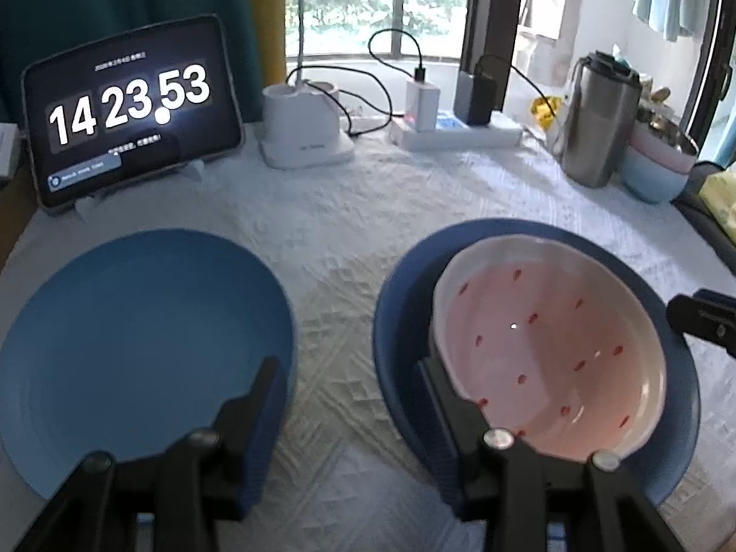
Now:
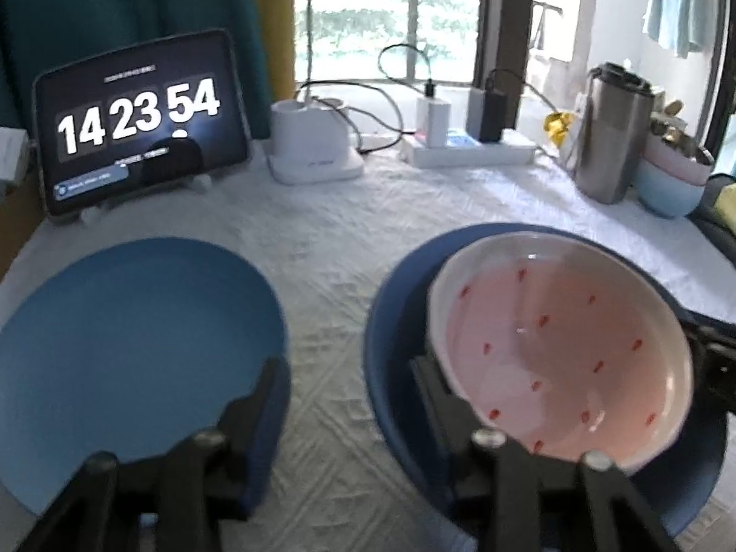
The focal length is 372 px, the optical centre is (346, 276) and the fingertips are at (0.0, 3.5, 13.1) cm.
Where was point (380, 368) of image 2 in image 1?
[388, 361]
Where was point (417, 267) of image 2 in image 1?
[418, 263]
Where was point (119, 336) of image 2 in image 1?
[124, 328]
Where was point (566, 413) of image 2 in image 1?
[548, 407]
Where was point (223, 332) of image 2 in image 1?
[227, 321]
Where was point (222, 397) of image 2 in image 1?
[220, 394]
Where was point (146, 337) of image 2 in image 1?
[150, 329]
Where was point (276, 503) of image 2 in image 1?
[289, 482]
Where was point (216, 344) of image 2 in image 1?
[221, 333]
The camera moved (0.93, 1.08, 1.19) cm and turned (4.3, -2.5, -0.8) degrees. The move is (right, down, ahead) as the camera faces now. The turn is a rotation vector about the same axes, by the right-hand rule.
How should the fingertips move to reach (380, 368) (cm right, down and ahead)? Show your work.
In image 1: (388, 361)
Lens distortion: small
Corrected for the turn = (388, 361) rotated by (-4.3, 2.5, 0.8) degrees = (404, 392)
Shift in x = 404 - 380 = 24 px
Pixels from centre = 404 - 346 = 58 px
Depth = (focal length · move right - pixels from centre · move ahead) / shift = (372 · 0.93 - 58 · 1.19) / 24 = (345.96 - 69.02) / 24 = 276.94 / 24 = 11.5 cm
Right of the camera = (x - centre x) · depth / focal length = (380 - 346) · 11.5 / 372 = 1.1 cm
Down from the camera = (y - centre y) · depth / focal length = (368 - 276) · 11.5 / 372 = 2.8 cm
Offset = (right, down, depth) - fingertips = (1.1, 2.8, 11.5) - (0.0, 3.5, 13.1) = (1.1, -0.7, -1.6) cm
If I closed now, would that point be between the fingertips? yes
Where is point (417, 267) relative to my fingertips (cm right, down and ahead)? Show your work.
In image 1: (418, 263)
Lens distortion: small
Corrected for the turn = (418, 263) rotated by (-4.3, 2.5, 0.8) degrees = (435, 292)
Shift in y = 292 - 267 = 25 px
Pixels from centre = 292 - 276 = 16 px
Depth = (focal length · move down - pixels from centre · move ahead) / shift = (372 · 1.08 - 16 · 1.19) / 25 = (401.76 - 19.04) / 25 = 382.72 / 25 = 15.3 cm
Right of the camera = (x - centre x) · depth / focal length = (417 - 346) · 15.3 / 372 = 2.9 cm
Down from the camera = (y - centre y) · depth / focal length = (267 - 276) · 15.3 / 372 = -0.4 cm
Offset = (right, down, depth) - fingertips = (2.9, -0.4, 15.3) - (0.0, 3.5, 13.1) = (2.9, -3.9, 2.2) cm
If I closed now, would that point be between the fingertips? no
